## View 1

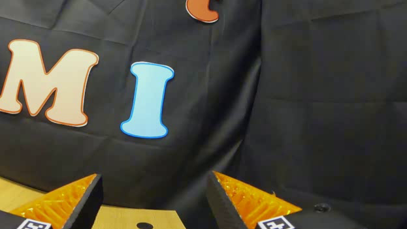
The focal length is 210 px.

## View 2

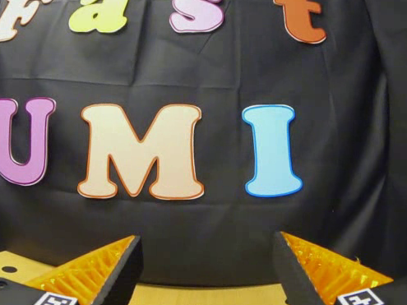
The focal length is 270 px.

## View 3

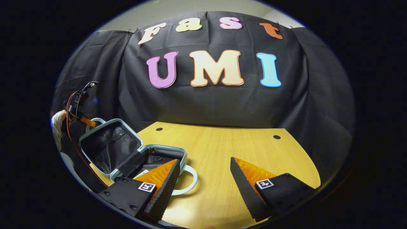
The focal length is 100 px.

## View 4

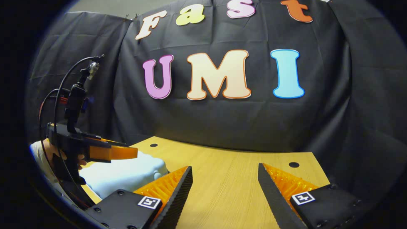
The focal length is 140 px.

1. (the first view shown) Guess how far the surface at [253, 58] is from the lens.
98.2 cm
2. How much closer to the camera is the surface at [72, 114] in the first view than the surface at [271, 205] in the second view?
13.8 cm
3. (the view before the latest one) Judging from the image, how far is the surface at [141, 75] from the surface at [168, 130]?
58.8 cm
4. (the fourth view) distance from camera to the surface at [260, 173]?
13.4 cm
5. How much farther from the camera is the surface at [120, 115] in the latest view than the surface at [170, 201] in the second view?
31.3 cm
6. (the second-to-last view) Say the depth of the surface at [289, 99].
60.5 cm
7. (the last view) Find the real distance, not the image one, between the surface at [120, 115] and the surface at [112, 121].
9.5 cm
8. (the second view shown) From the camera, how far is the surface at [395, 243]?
71.0 cm
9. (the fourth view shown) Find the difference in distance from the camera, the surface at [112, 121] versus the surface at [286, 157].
38.2 cm
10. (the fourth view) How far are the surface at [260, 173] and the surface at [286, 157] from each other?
62.7 cm
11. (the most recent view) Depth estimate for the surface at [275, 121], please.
64.0 cm
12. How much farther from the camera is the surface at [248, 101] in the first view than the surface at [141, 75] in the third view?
25.6 cm
